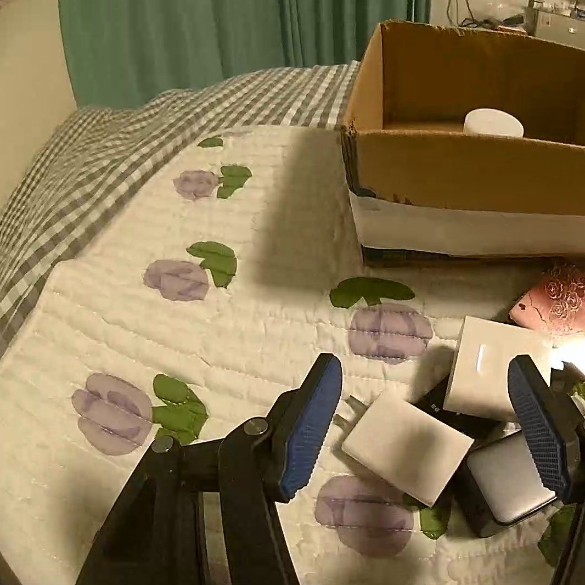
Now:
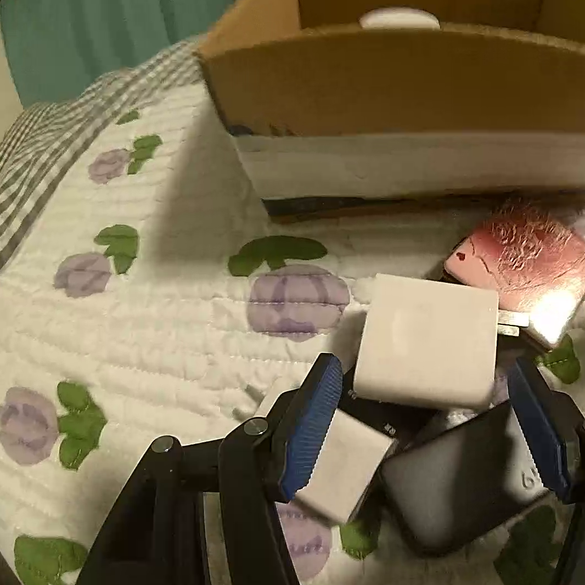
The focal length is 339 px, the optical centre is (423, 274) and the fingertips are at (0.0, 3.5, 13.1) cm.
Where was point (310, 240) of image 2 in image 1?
[399, 283]
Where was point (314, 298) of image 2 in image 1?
[405, 331]
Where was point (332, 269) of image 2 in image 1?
[418, 309]
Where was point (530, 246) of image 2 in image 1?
[573, 301]
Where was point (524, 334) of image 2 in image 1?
[567, 368]
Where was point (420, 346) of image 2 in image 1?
[494, 374]
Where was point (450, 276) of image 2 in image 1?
[514, 322]
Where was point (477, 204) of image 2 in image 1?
[530, 264]
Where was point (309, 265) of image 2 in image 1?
[400, 305]
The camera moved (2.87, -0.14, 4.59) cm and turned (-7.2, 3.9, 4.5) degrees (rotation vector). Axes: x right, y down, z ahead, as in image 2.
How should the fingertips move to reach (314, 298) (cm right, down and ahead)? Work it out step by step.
Match in image 1: (405, 331)
Lens distortion: small
With the camera's turn undone = (405, 331) rotated by (7.2, -3.9, -4.5) degrees = (385, 290)
Shift in x = 385 - 314 = 71 px
Pixels from centre = 385 - 423 = -38 px
Depth = (focal length * move right - pixels from centre * move ahead) / shift = (339 * 2.87 - (-38) * 4.59) / 71 = (972.93 - (-174.42)) / 71 = 1147.35 / 71 = 16.2 cm
Right of the camera: about -5.4 cm
Down from the camera: about 1.2 cm
Offset = (right, down, depth) - fingertips = (-5.4, 1.2, 16.2) - (0.0, 3.5, 13.1) = (-5.4, -2.3, 3.1) cm
Between the fingers? no
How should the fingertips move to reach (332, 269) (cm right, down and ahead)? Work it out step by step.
Match in image 1: (418, 309)
Lens distortion: small
With the camera's turn undone = (418, 309) rotated by (7.2, -3.9, -4.5) degrees = (396, 268)
Shift in x = 396 - 332 = 64 px
Pixels from centre = 396 - 423 = -27 px
Depth = (focal length * move right - pixels from centre * move ahead) / shift = (339 * 2.87 - (-27) * 4.59) / 64 = (972.93 - (-123.93)) / 64 = 1096.86 / 64 = 17.1 cm
Right of the camera = (x - centre x) * depth / focal length = (332 - 423) * 17.1 / 339 = -4.6 cm
Down from the camera = (y - centre y) * depth / focal length = (269 - 274) * 17.1 / 339 = -0.3 cm
Offset = (right, down, depth) - fingertips = (-4.6, -0.3, 17.1) - (0.0, 3.5, 13.1) = (-4.6, -3.8, 4.0) cm
Between the fingers? no
